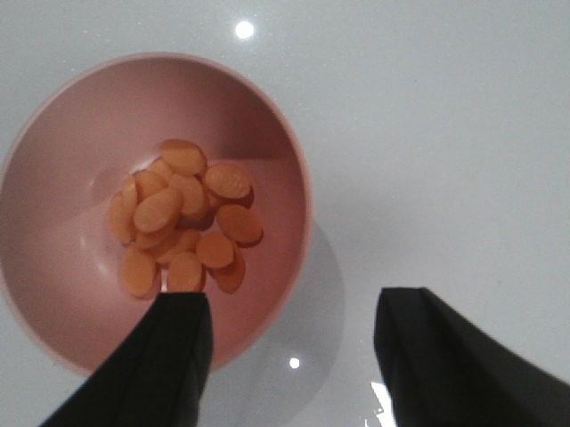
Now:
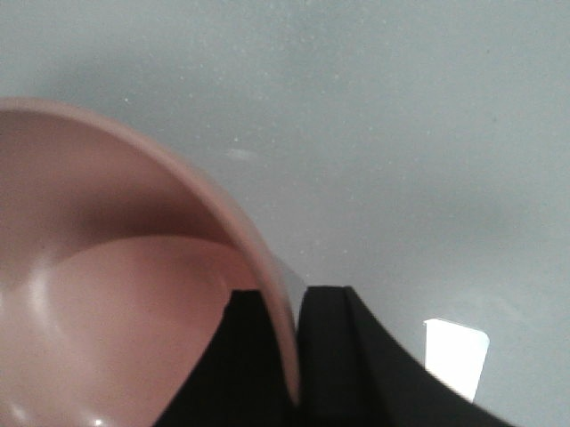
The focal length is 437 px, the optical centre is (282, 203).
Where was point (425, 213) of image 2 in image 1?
[374, 141]
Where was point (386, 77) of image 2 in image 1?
[345, 55]
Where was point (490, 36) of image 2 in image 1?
[408, 30]
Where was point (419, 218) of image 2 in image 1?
[370, 144]
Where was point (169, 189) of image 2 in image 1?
[204, 110]
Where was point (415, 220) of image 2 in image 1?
[368, 145]
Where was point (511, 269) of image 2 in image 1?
[432, 174]
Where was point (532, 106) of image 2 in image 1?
[437, 71]
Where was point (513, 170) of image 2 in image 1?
[428, 111]
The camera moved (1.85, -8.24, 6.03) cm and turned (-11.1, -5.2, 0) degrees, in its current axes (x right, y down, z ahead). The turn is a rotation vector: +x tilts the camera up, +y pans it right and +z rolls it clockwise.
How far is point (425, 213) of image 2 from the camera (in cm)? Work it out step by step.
In image 1: (374, 141)
Lens distortion: small
Without the rotation = (374, 141) rotated by (11.1, 5.2, 0) degrees = (422, 48)
Parallax in y = 48 - 213 = -165 px
Pixels from centre = 48 - 203 = -155 px
Depth = (focal length × move down - pixels from centre × move ahead) / parallax = (437 × (-8.24) - (-155) × 6.03) / (-165) = (-3600.88 - (-934.65)) / (-165) = -2666.23 / (-165) = 16.2 cm
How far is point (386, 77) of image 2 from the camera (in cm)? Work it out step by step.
In image 1: (345, 55)
Lens distortion: small
Without the rotation = (345, 55) rotated by (11.1, 5.2, 0) degrees = (394, -51)
Parallax in y = -51 - 77 = -128 px
Pixels from centre = -51 - 203 = -254 px
Depth = (focal length × move down - pixels from centre × move ahead) / parallax = (437 × (-8.24) - (-254) × 6.03) / (-128) = (-3600.88 - (-1531.62)) / (-128) = -2069.26 / (-128) = 16.2 cm
